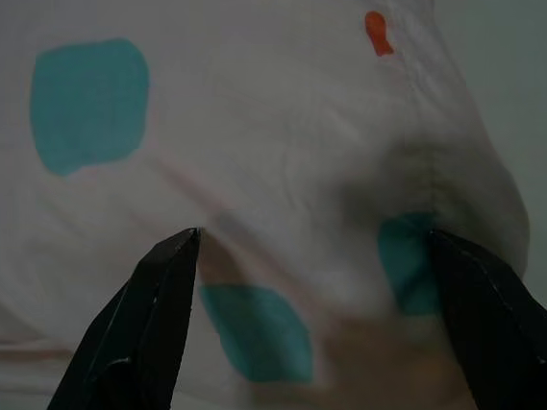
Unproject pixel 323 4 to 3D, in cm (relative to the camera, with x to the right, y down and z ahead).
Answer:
(1.5, -5.9, 11.2)

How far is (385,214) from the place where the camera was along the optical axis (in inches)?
4.30

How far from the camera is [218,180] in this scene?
0.116 m

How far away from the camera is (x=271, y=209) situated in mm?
113

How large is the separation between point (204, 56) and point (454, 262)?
0.091 metres

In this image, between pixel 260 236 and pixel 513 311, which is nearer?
pixel 513 311

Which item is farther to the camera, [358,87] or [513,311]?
[358,87]

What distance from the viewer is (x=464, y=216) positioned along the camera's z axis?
108 millimetres

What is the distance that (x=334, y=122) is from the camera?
0.109m

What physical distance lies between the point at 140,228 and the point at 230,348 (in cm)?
4.8

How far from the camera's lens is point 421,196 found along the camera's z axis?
0.108 meters

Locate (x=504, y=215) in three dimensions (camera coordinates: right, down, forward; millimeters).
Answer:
(66, 3, 109)

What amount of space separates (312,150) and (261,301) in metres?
0.048

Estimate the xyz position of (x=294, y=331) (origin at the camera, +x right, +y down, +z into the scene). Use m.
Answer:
(0.006, 0.038, 0.117)

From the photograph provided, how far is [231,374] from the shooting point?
127 millimetres

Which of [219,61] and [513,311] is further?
[219,61]

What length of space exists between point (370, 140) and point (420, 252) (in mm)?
34

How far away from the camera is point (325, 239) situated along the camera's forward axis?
11.1 cm

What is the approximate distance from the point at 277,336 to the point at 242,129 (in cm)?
6.4

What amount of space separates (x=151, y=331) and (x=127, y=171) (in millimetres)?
61

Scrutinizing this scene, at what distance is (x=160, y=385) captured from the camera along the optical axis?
3.11 inches
